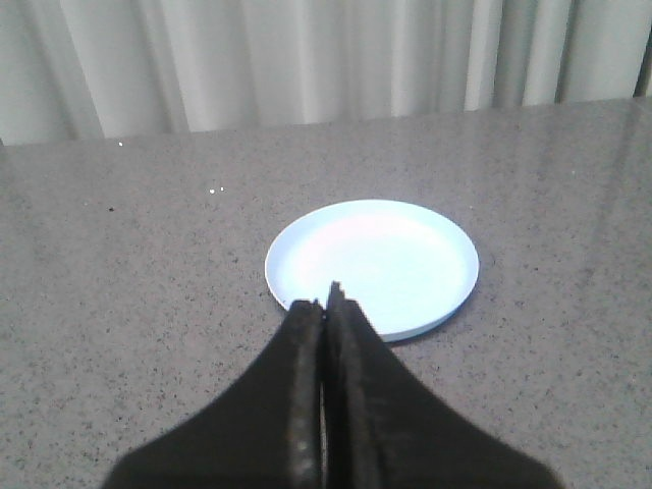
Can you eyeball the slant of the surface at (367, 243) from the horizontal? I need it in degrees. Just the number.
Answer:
2
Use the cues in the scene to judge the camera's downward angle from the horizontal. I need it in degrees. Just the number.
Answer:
37
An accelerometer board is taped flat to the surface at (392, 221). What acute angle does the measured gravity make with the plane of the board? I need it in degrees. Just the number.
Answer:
60
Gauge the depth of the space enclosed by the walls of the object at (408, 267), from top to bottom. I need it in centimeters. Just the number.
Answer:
1.8
